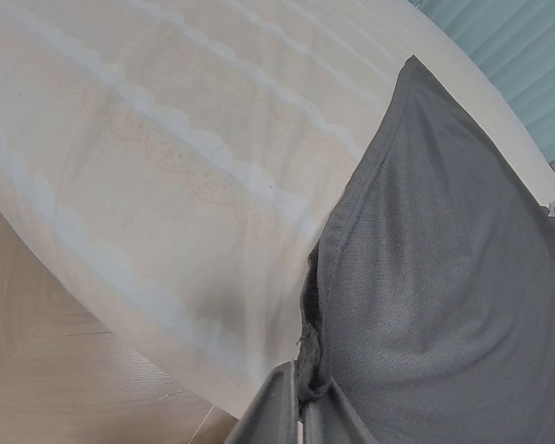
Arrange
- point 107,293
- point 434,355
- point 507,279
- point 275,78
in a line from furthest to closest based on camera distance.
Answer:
point 507,279 → point 275,78 → point 434,355 → point 107,293

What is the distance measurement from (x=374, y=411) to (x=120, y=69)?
25.7cm

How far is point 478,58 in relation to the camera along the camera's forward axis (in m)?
0.993

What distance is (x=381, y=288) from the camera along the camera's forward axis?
13.1 cm

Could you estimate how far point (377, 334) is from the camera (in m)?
0.120

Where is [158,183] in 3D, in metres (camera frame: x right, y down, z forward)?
(-0.058, -0.019, 0.113)

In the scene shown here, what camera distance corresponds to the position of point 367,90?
0.213 metres

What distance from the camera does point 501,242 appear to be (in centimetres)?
21.4

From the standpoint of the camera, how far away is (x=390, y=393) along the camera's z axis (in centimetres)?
11.1

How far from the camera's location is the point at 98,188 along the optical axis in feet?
0.338

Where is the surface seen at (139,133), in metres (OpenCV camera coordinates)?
(-0.074, -0.048, 0.119)

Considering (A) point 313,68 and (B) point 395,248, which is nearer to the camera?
(B) point 395,248

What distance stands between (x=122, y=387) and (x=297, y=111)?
561mm

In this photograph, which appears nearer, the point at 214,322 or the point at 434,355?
the point at 214,322

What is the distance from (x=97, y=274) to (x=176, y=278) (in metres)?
0.039

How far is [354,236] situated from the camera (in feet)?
0.453

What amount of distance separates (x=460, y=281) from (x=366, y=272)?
101mm

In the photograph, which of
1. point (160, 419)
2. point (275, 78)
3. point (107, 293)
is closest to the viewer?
point (107, 293)

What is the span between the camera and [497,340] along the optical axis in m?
0.155

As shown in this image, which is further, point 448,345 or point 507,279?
point 507,279

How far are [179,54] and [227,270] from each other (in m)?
0.152

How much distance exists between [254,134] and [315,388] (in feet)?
0.434

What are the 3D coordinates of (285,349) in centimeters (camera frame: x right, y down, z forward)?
(0.3, 5.9, 10.5)
